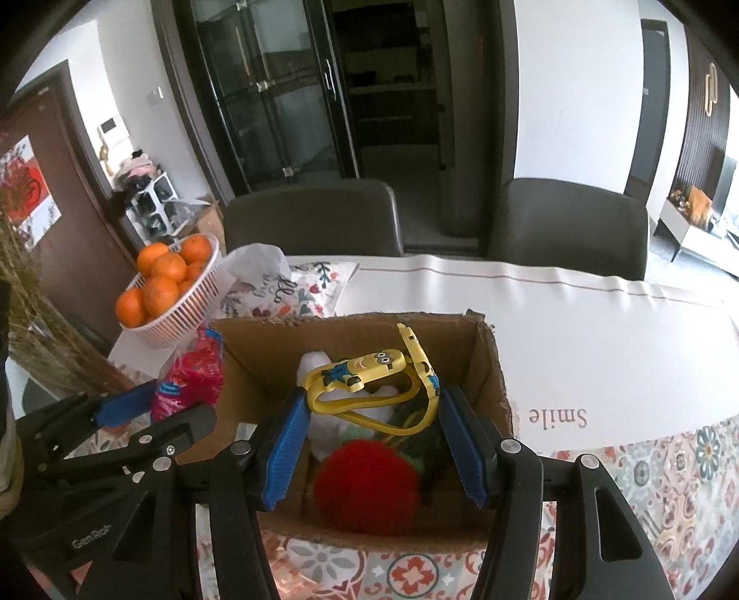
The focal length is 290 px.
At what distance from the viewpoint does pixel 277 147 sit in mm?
1225

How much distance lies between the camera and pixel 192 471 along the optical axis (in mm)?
66

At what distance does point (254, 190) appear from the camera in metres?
1.449

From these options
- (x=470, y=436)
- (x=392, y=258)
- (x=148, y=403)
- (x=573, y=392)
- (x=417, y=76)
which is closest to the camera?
(x=470, y=436)

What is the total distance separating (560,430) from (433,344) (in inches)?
8.00

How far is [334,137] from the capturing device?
1.133m

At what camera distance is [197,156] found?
115.7 cm

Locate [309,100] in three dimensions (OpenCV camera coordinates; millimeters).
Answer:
(-294, -996, 998)

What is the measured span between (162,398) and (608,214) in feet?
2.177

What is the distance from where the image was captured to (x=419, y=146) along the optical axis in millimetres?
2595

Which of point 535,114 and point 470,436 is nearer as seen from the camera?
point 470,436

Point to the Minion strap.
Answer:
[371, 374]

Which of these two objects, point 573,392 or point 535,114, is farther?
point 535,114

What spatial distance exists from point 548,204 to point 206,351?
0.528 metres

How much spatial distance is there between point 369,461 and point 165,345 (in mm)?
450

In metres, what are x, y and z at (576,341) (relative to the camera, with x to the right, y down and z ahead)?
(0.278, 0.032, 0.320)

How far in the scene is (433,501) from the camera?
0.226 meters

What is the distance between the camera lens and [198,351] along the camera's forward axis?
126 mm
